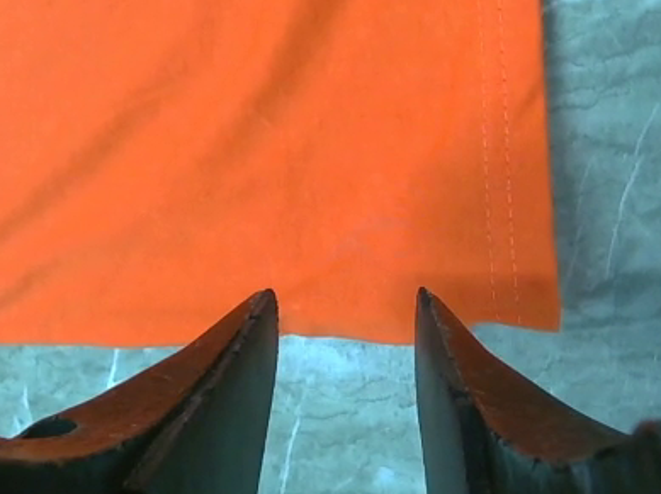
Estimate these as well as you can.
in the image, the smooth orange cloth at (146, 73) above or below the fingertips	above
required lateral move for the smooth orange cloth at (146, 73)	left
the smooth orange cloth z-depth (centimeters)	22.0
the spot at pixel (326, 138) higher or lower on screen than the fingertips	higher
